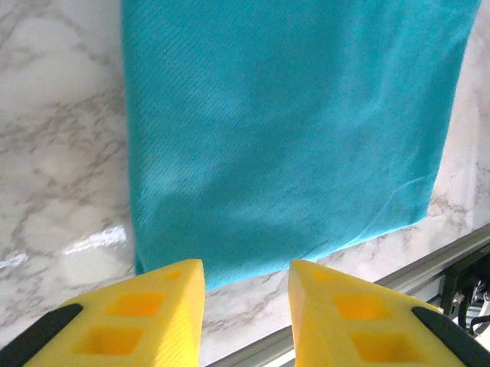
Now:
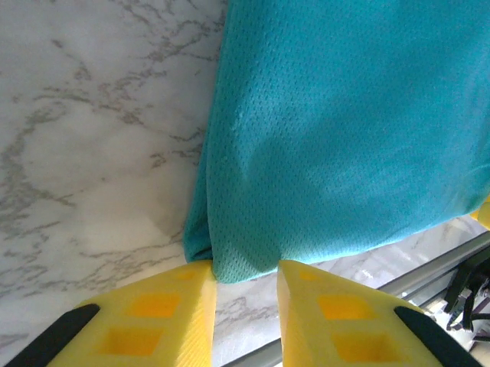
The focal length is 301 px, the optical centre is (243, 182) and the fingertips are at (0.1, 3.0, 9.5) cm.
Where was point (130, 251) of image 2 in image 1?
[98, 282]
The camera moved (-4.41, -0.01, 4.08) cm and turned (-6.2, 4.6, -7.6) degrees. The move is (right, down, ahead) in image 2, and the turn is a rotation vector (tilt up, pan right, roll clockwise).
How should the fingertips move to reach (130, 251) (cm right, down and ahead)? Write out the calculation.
In image 1: (98, 282)
Lens distortion: small
Corrected for the turn = (98, 282) rotated by (6.2, -4.6, 7.6) degrees = (61, 229)
Disparity in x = 61 − 130 = -69 px
Pixels from centre = 61 − 243 = -182 px
Depth = (focal length × move right − pixels from centre × move ahead) / disparity = (301 × (-4.41) − (-182) × 4.08) / (-69) = (-1327.41 − (-742.56)) / (-69) = -584.85 / (-69) = 8.5 cm
Right of the camera = (x − centre x) × depth / focal length = (130 − 243) × 8.5 / 301 = -3.2 cm
Down from the camera = (y − centre y) × depth / focal length = (251 − 182) × 8.5 / 301 = 1.9 cm
From the fingertips = (right, down, depth) − fingertips = (-3.2, 1.9, 8.5) − (0.1, 3.0, 9.5) = (-3.3, -1.1, -1.0) cm
Would closing now pinch that exact spot? maybe
